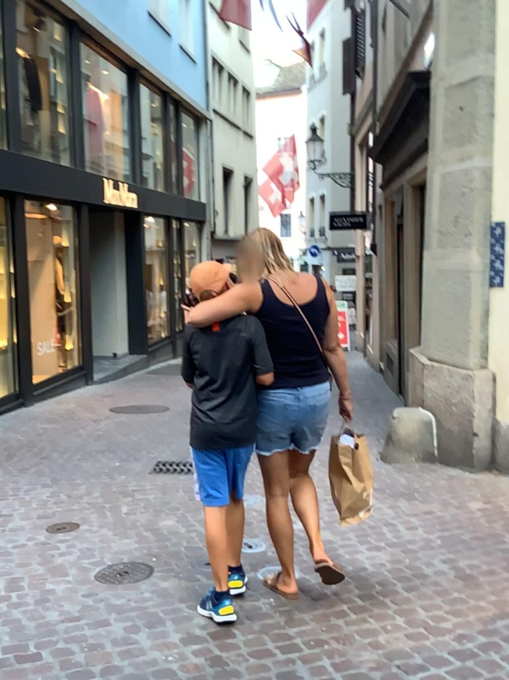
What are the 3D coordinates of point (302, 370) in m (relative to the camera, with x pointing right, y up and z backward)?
(0.20, -0.13, -3.40)

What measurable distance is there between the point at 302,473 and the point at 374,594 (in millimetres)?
616

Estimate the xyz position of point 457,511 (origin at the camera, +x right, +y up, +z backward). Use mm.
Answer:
(1196, -1005, -4798)

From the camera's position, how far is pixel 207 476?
336 cm

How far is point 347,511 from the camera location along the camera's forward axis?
3724 mm

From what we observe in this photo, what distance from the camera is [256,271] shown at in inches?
132

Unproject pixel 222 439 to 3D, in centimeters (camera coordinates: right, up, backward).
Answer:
(-13, -41, -335)

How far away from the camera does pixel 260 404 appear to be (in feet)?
11.2

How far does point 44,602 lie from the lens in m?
3.55

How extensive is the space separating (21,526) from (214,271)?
2.20 m

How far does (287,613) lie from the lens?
11.2 ft

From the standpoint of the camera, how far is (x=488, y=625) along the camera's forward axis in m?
3.23

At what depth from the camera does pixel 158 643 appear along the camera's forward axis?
313cm

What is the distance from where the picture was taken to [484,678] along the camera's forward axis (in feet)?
9.19
